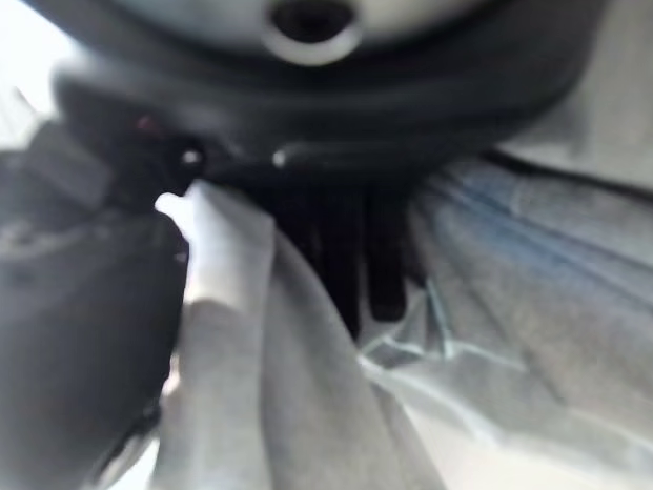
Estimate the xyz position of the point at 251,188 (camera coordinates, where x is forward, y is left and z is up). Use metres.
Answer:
(0.067, 0.016, 0.012)

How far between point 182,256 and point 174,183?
1.2 centimetres

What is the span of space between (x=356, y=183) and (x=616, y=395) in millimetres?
82

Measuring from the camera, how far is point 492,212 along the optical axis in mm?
82

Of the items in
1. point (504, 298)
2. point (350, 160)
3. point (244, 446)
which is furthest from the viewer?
point (504, 298)

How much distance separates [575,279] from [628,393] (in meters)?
0.030

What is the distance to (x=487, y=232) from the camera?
83mm

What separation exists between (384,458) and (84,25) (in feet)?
0.246

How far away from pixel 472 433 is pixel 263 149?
0.092 metres

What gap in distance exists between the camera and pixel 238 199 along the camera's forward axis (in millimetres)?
64

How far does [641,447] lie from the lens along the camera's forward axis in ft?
0.246

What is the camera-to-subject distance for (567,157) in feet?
0.223

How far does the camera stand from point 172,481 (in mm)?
39

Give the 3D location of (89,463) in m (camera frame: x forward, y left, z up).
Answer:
(0.039, 0.030, -0.028)

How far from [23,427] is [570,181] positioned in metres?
0.105

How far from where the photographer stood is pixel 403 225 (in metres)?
0.076

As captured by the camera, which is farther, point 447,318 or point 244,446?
point 447,318

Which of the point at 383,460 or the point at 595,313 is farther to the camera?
the point at 595,313

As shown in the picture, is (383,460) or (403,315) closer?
(383,460)

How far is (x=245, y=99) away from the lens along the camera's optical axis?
0.049m

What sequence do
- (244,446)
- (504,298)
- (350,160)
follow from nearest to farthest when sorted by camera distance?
(244,446) < (350,160) < (504,298)

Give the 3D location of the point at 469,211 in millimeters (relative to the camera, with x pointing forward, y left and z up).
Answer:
(84, -38, 9)

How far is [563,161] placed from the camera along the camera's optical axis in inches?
2.71
